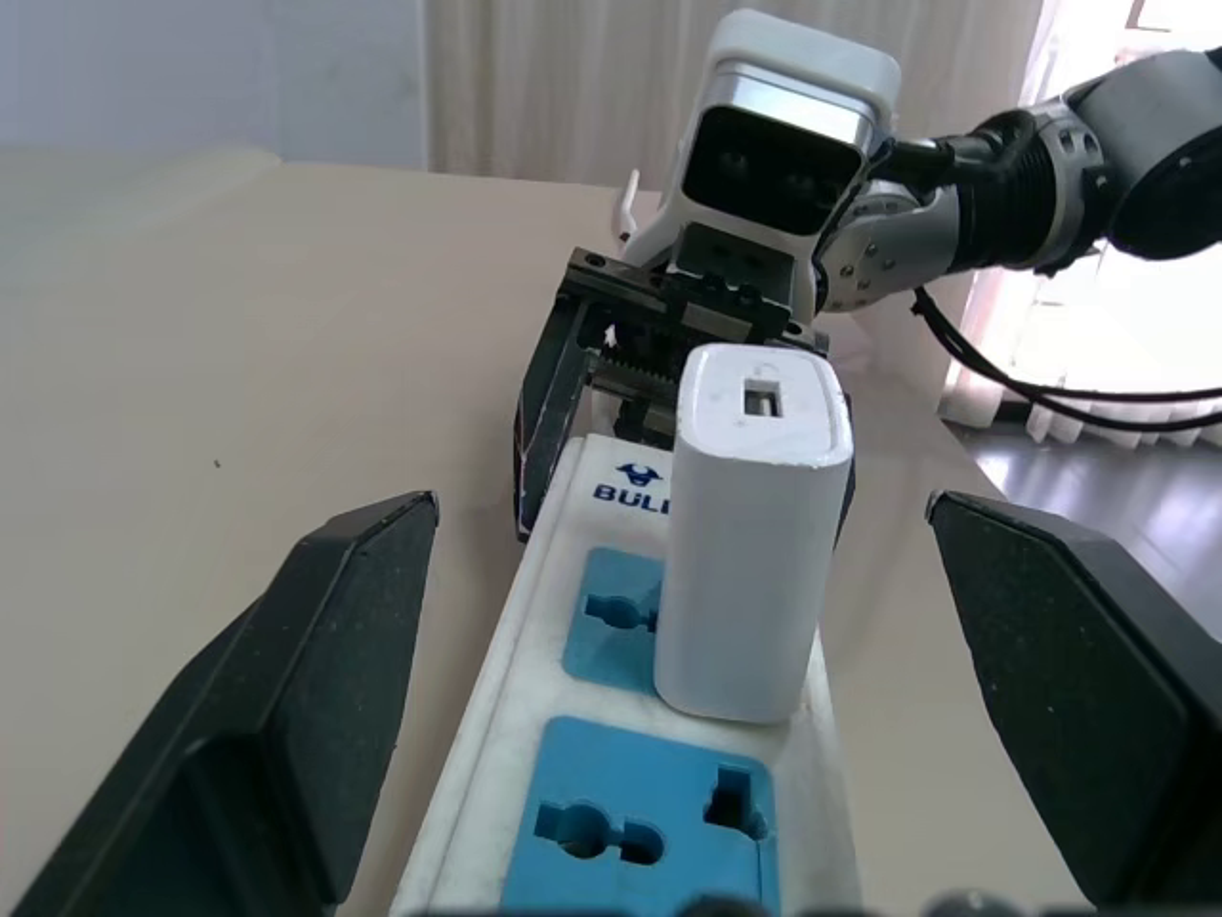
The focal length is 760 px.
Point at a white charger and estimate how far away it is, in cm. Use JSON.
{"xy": [766, 434], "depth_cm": 10.2}
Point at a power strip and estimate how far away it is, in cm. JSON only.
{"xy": [604, 514], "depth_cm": 15.8}
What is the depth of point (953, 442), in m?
0.295
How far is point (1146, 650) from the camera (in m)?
0.063
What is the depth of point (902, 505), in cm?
24.9
